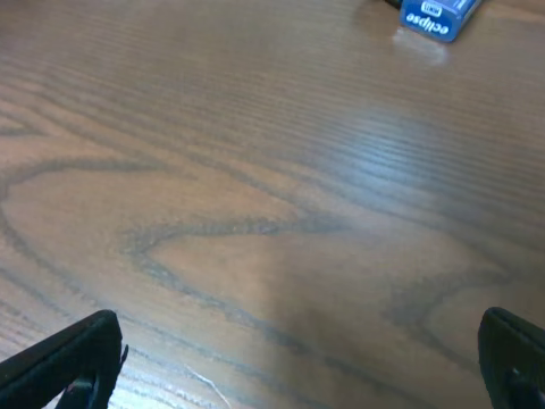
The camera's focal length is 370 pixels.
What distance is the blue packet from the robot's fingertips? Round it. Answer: roughly 22 cm
